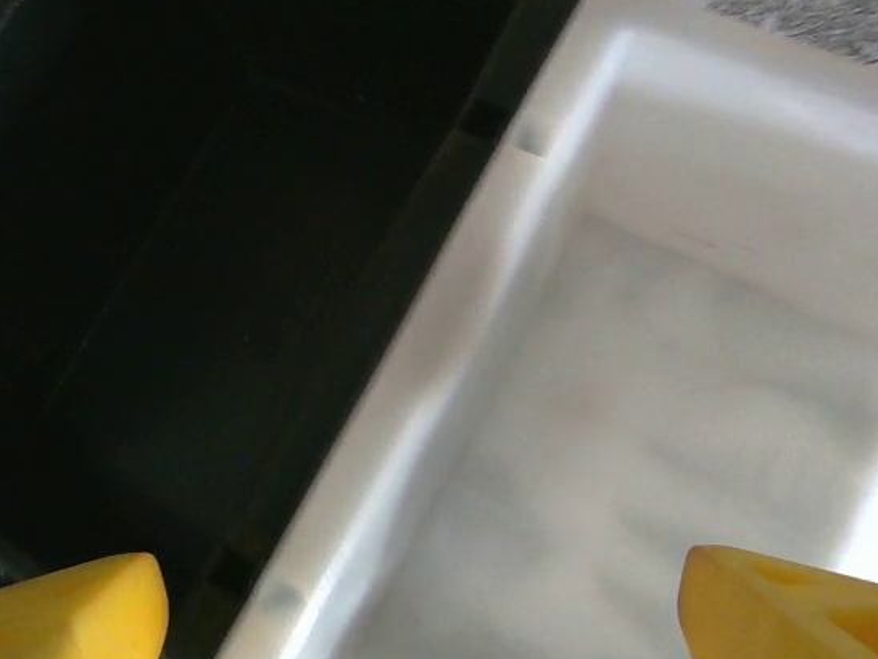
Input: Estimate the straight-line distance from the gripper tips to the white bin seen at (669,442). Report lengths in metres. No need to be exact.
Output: approximately 0.10 m
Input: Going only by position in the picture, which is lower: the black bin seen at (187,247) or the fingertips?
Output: the fingertips
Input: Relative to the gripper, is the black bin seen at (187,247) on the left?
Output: yes
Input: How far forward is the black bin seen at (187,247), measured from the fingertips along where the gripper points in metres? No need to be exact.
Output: approximately 0.13 m
